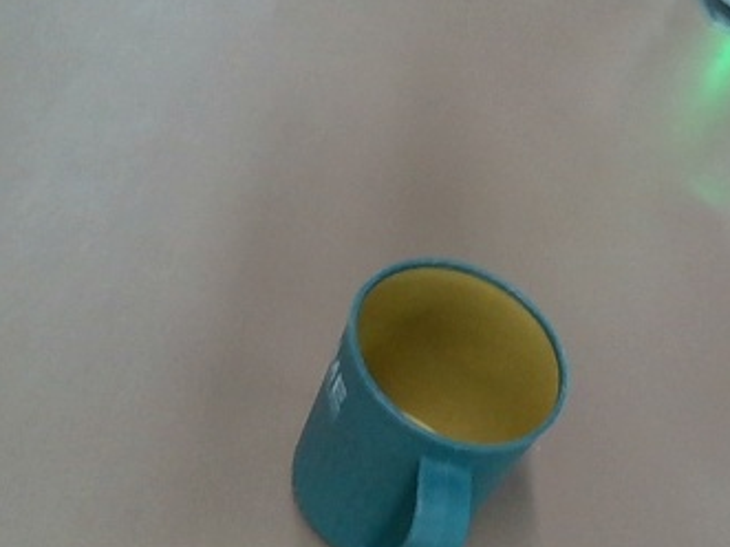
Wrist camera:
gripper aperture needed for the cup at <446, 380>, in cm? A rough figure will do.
7 centimeters
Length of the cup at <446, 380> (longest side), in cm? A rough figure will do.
12 centimeters
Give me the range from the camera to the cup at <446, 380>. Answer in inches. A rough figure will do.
13 inches
